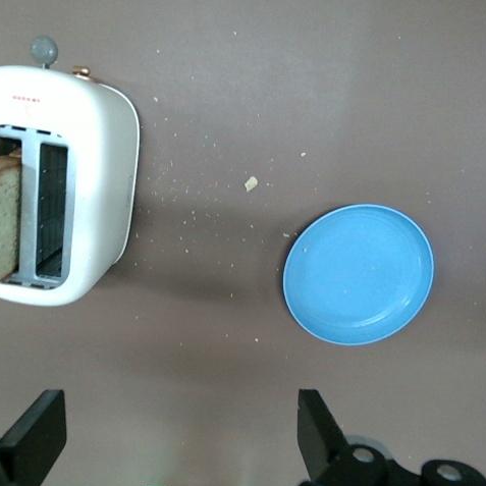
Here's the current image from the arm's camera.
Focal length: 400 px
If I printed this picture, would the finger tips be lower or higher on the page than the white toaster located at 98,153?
In the picture, the finger tips appear lower than the white toaster located at 98,153.
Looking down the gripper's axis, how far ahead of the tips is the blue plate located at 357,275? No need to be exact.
In the gripper's forward direction, the gap from the tips to the blue plate located at 357,275 measures 0.37 m.
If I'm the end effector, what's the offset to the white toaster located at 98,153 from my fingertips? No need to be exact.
The fingertips will meet the white toaster located at 98,153 after a gripper-frame move of 0.09 m to the left, 0.13 m up and 0.20 m forward.
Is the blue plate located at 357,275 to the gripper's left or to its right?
Compared with the jaws, the blue plate located at 357,275 is off to the right.
